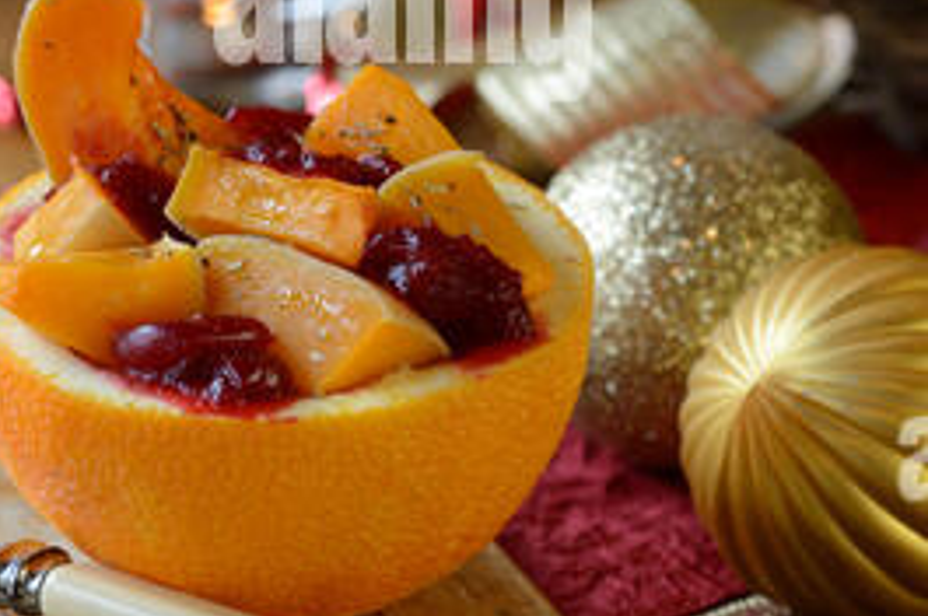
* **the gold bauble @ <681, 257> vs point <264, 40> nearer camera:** The gold bauble @ <681, 257>
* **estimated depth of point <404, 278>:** 39 cm
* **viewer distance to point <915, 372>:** 40 cm
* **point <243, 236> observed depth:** 39 cm
